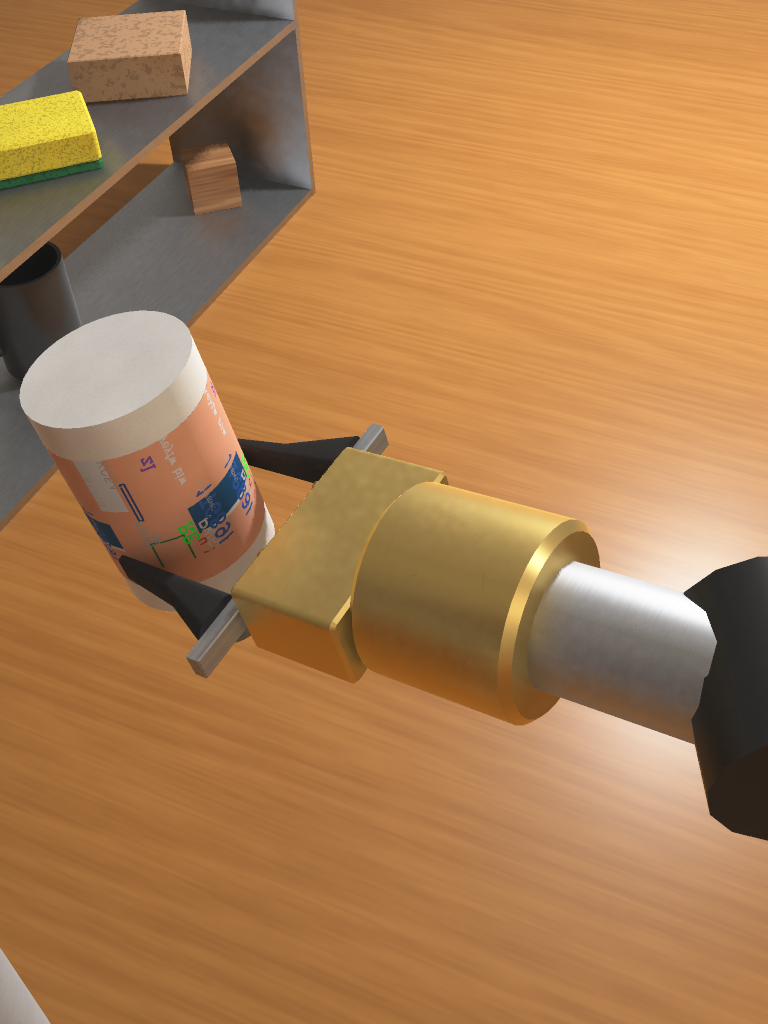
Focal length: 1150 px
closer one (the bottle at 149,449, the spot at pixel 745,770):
The spot at pixel 745,770.
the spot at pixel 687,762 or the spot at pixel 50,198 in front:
The spot at pixel 687,762.
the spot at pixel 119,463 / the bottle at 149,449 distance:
11 mm.
